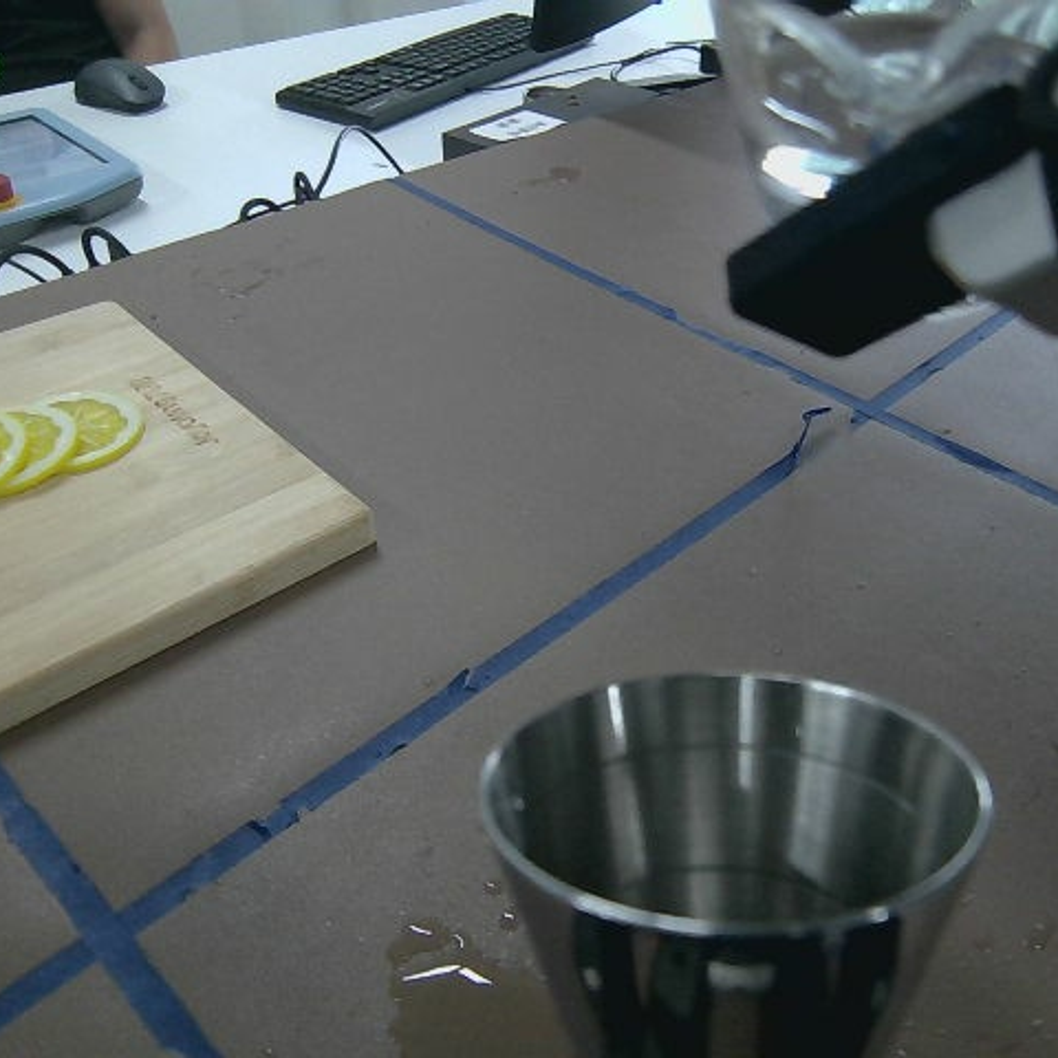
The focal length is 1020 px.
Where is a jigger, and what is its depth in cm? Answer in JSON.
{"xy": [735, 843], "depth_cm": 15.7}
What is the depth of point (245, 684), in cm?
36.1
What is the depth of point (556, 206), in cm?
69.9
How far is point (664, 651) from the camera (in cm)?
38.2
